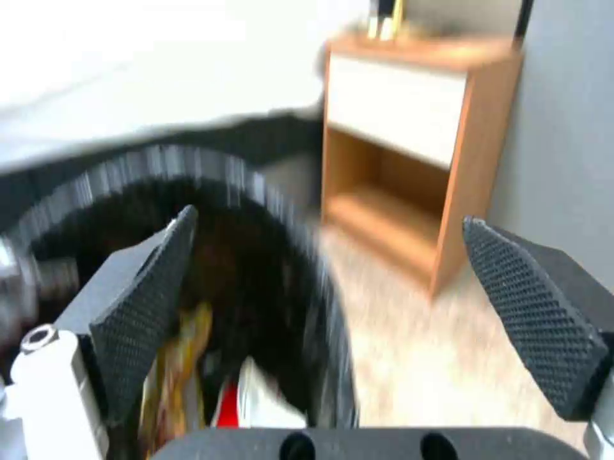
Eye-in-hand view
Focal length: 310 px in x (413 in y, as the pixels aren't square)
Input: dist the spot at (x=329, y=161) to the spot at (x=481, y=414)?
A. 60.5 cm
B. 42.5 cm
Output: A
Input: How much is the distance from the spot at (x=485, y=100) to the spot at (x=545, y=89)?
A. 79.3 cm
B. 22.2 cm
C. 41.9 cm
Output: B
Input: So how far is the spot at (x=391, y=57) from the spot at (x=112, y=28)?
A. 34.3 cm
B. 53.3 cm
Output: B
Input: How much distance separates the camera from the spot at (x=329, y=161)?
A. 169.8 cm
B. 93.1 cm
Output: B
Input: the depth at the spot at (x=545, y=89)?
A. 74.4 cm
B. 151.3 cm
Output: A
